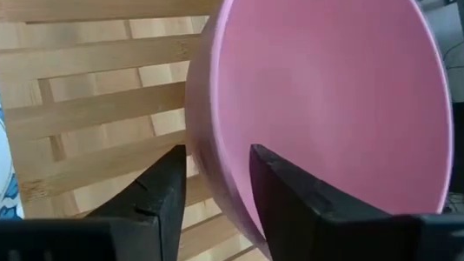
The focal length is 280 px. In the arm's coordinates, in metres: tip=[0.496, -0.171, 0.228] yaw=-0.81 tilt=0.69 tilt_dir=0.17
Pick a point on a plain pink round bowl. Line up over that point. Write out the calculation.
Plain pink round bowl: at (317, 81)
Where the gripper would land: (178, 162)
Offset right in the image ≈ 0.079 m
Offset up in the image ≈ 0.050 m
Image right, in the arm's axes = (cos(yaw), sin(yaw)) = (cos(-0.81), sin(-0.81)) = (0.689, -0.724)
Image up, in the arm's axes = (-sin(yaw), cos(yaw)) = (0.724, 0.689)
Move = offset right × image right + offset up × image up = 0.079 × (0.689, -0.724) + 0.050 × (0.724, 0.689) = (0.091, -0.023) m
Target = tip + move = (0.496, -0.171) + (0.091, -0.023) = (0.587, -0.194) m
Length of the move = √(0.091² + (-0.023)²) = 0.094 m
Lined up before moving (within 0.02 m)? 0.094 ≥ 0.02, so no
